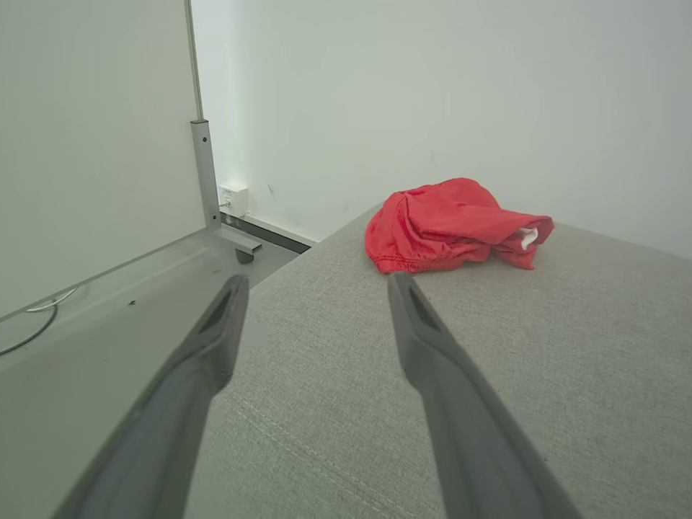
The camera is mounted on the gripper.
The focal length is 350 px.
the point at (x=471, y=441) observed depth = 64 mm
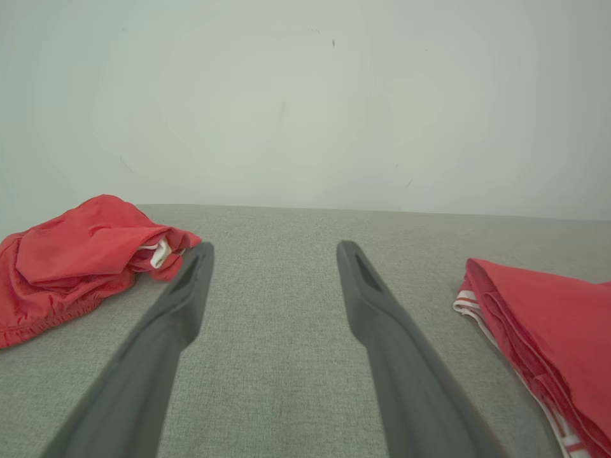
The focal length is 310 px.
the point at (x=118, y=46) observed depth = 514 mm
